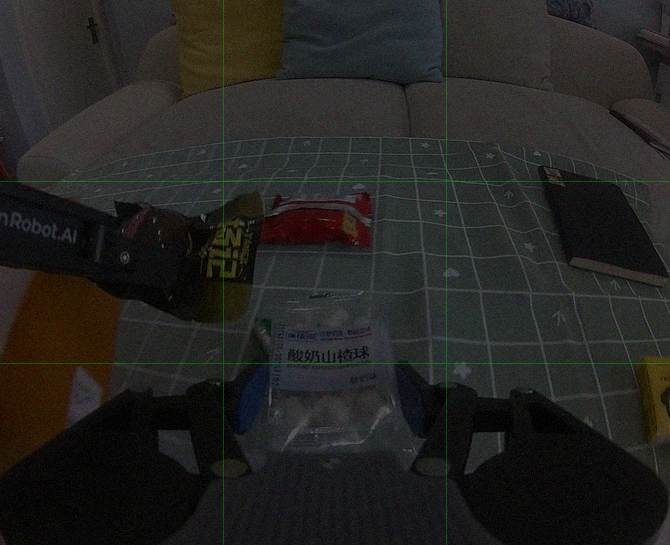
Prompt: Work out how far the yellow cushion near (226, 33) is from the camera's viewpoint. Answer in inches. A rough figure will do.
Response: around 32in

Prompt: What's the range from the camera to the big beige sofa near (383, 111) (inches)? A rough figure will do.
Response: around 24in

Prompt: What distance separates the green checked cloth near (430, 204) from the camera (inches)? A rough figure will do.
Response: around 15in

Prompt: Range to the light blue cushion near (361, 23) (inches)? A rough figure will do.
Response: around 28in

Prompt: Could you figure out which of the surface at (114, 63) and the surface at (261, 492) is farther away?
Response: the surface at (114, 63)

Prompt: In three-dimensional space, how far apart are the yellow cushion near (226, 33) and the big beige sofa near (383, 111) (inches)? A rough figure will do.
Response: around 24in

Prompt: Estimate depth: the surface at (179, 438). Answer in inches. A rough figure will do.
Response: around 8in

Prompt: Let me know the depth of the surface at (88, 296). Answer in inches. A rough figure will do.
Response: around 9in

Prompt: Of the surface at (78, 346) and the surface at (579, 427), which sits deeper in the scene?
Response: the surface at (78, 346)

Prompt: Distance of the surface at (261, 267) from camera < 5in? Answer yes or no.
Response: no

